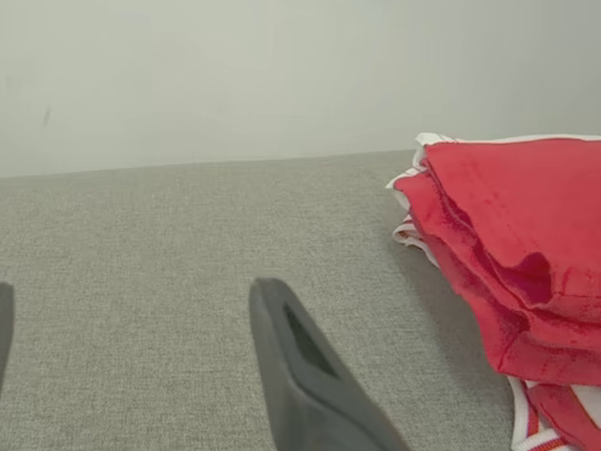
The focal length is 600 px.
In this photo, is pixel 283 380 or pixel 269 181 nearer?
pixel 283 380

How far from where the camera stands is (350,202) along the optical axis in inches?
15.92

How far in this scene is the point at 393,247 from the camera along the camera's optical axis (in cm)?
35.1

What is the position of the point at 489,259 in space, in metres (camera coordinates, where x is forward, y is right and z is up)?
(0.255, 0.072, -0.014)

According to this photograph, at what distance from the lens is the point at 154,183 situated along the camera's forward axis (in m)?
0.43

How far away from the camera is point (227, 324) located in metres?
0.28

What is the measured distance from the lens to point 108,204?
390 mm

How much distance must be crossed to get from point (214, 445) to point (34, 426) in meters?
0.07

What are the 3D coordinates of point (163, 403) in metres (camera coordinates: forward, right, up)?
(0.233, -0.054, -0.073)

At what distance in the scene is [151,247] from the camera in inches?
13.23

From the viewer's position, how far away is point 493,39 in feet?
2.13

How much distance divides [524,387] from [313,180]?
220 millimetres

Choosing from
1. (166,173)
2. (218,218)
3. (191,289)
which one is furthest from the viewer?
(166,173)

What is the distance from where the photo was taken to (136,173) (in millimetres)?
451

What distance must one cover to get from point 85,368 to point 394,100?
490mm

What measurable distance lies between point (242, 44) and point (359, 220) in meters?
0.30

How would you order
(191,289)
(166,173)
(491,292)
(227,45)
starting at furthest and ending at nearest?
1. (227,45)
2. (166,173)
3. (191,289)
4. (491,292)

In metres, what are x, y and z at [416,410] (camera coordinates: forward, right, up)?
(0.246, 0.045, -0.073)

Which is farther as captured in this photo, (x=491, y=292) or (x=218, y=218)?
(x=218, y=218)

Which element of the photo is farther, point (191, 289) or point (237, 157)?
point (237, 157)

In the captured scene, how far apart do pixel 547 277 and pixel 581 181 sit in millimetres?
78

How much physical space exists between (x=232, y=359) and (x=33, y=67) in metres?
0.45

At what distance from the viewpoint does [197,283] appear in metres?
0.31
